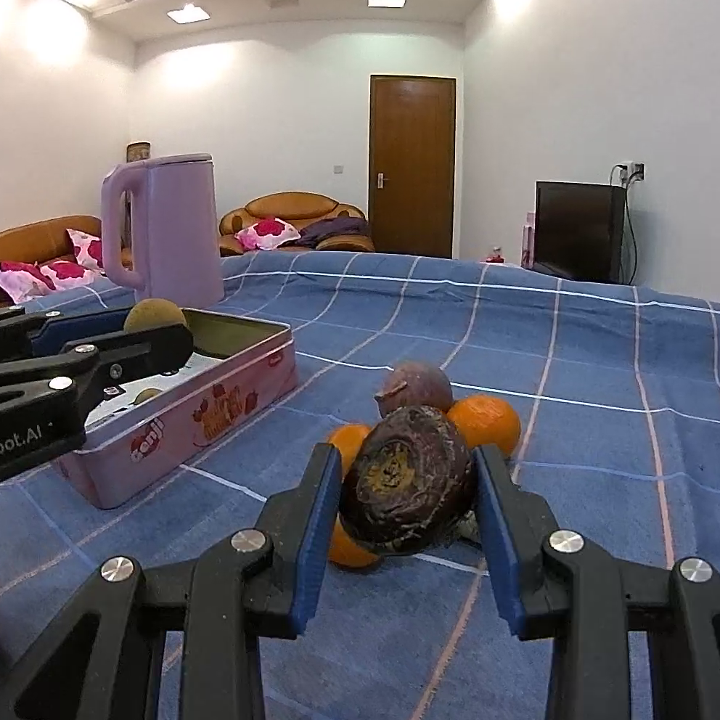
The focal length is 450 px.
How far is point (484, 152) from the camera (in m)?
3.568
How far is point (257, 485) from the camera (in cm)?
23.0
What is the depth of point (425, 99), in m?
4.124
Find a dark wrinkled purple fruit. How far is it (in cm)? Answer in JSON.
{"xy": [407, 490], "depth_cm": 10.4}
